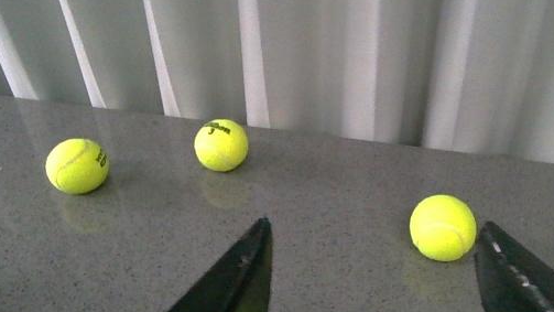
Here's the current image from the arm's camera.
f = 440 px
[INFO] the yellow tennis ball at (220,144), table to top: 66 millimetres
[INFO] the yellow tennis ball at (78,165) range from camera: 522 millimetres
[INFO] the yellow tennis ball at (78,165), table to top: 62 millimetres
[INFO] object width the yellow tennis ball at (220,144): 68 millimetres
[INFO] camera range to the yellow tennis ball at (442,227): 431 millimetres
